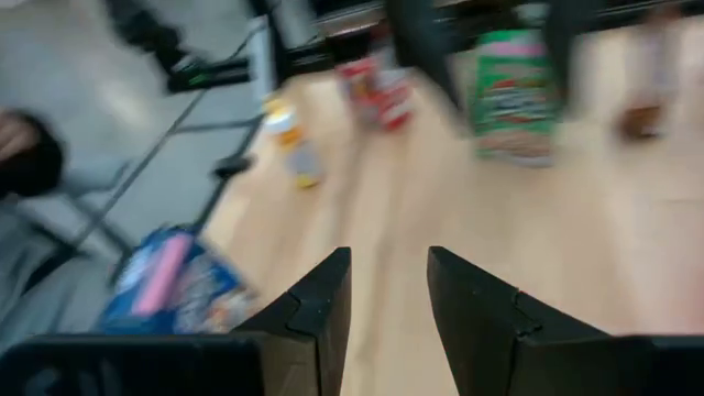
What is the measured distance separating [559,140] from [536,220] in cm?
11.2

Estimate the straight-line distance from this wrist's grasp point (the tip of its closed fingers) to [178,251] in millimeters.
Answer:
180

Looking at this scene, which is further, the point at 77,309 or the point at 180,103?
the point at 180,103

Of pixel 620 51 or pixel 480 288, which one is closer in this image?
pixel 480 288

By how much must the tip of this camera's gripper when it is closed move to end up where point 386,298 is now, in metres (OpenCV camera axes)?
(0.018, 0.066, 0.198)

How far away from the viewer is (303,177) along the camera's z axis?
1.369 ft

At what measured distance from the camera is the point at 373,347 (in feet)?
0.929

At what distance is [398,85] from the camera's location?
42.6 cm

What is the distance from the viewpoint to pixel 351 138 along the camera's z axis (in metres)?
0.472

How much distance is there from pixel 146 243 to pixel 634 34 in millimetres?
604

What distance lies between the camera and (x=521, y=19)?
51.5 cm

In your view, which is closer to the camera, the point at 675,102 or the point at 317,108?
the point at 675,102

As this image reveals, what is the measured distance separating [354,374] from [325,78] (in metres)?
0.477

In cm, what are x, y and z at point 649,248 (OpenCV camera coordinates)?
(23.2, 3.7, 27.7)

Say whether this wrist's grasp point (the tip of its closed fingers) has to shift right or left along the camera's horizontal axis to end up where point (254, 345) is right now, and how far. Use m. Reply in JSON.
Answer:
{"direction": "left", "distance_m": 0.020}

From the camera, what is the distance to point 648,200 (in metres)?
0.303

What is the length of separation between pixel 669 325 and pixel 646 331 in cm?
1.6

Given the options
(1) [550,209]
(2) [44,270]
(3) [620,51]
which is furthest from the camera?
(2) [44,270]

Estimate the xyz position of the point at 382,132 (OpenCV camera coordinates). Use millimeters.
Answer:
(37, -89, 462)

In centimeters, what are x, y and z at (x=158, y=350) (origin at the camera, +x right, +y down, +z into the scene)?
(-1.9, 1.5, 3.5)

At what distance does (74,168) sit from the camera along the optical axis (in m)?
0.758

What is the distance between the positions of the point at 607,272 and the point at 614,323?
0.138 ft

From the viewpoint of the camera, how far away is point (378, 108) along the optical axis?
433 mm

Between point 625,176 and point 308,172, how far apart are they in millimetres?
316

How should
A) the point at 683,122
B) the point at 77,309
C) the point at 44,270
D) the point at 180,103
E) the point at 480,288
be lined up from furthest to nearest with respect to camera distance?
the point at 180,103
the point at 44,270
the point at 77,309
the point at 683,122
the point at 480,288

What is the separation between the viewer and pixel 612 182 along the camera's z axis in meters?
0.325

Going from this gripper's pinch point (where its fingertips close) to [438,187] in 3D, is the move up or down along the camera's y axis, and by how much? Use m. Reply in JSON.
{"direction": "up", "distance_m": 0.033}
